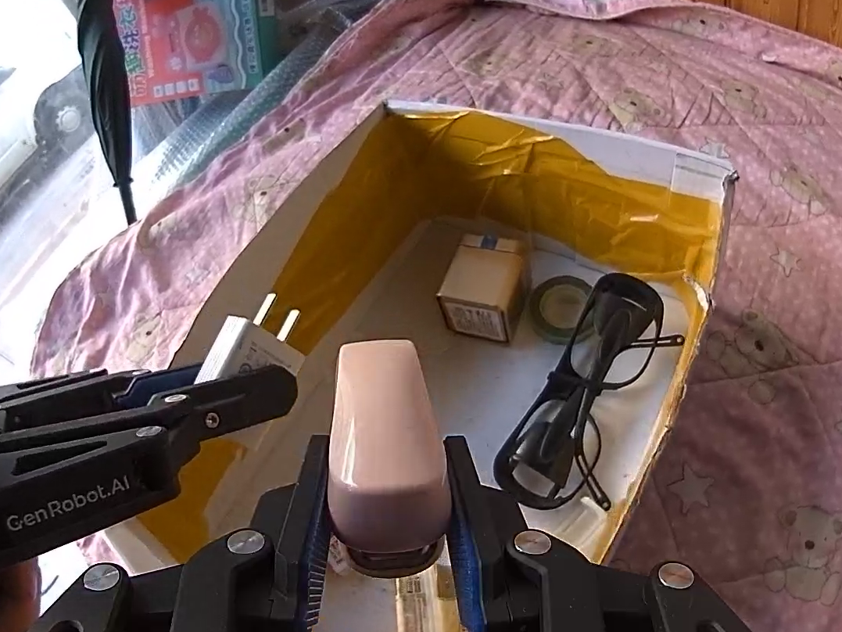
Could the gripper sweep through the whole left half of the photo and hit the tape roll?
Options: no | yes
no
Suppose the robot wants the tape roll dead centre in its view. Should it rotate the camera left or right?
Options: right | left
right
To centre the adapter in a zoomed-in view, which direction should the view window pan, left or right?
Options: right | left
left
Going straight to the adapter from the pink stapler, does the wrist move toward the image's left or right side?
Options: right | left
left
